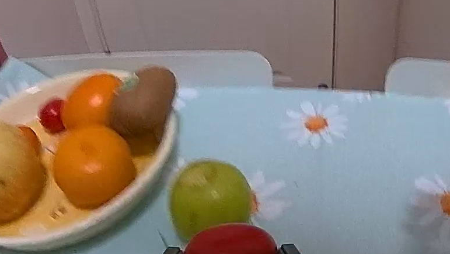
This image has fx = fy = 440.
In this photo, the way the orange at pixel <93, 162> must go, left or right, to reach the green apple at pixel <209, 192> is right.
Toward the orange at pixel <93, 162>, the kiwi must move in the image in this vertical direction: down.
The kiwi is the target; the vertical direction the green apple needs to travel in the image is up.
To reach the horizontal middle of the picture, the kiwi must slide right.
